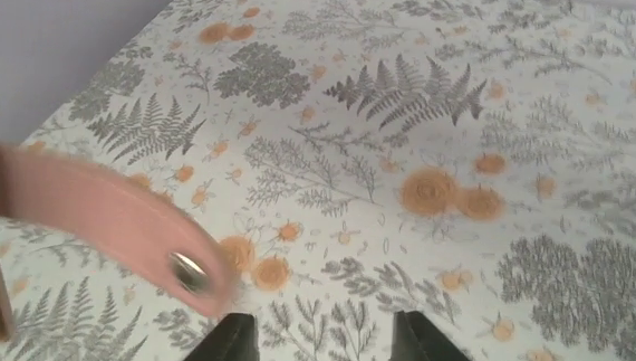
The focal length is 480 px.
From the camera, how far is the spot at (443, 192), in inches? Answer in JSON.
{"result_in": 15.2}

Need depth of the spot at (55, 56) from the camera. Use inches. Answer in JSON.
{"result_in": 24.1}

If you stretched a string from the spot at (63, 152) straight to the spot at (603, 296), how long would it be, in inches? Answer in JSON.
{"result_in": 21.3}

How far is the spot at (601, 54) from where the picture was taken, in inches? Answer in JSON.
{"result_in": 16.7}

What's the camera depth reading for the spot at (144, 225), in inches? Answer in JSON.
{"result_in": 4.0}

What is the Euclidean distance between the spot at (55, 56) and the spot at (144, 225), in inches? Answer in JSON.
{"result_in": 24.3}

